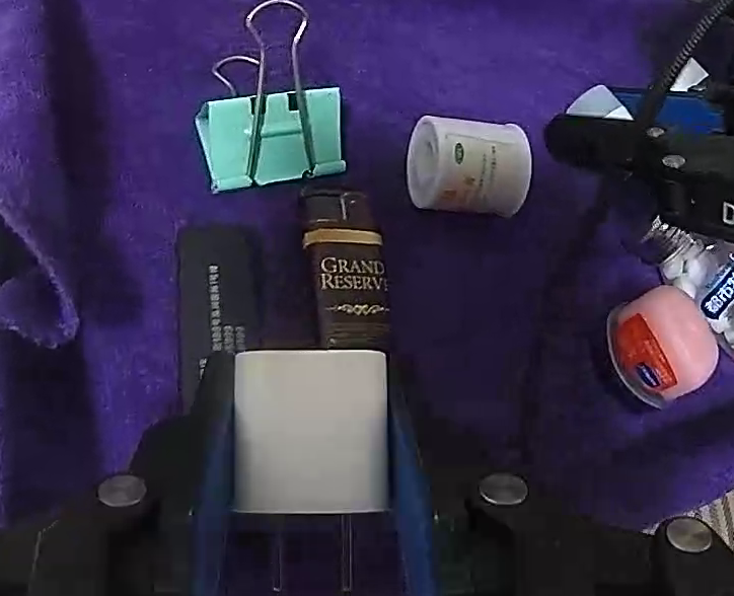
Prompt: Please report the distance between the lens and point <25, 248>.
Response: 12.4 cm

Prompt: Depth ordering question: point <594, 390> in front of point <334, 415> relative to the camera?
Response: no

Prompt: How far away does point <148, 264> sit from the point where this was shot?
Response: 15.9 cm

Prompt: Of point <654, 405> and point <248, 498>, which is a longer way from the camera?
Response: point <654, 405>

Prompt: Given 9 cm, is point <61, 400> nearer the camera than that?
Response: no

